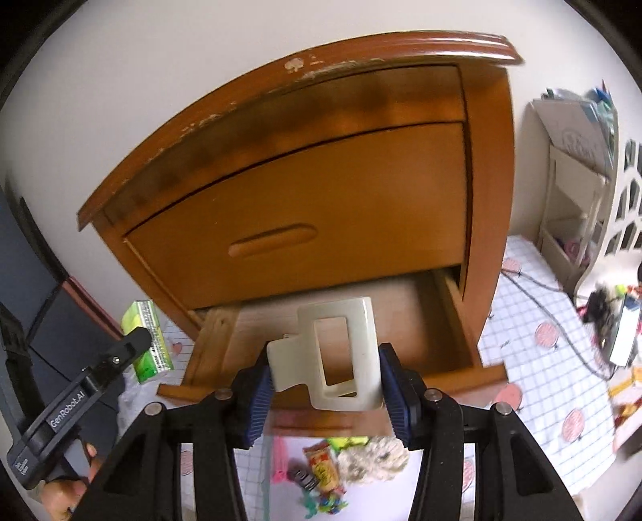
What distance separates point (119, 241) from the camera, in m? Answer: Around 0.224 m
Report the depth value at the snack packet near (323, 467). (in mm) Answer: Around 324 mm
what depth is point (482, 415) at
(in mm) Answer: Around 65 mm
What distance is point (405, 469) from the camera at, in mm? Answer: Around 302 mm
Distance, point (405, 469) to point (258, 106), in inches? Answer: Around 19.4 in
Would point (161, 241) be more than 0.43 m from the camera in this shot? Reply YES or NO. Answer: NO
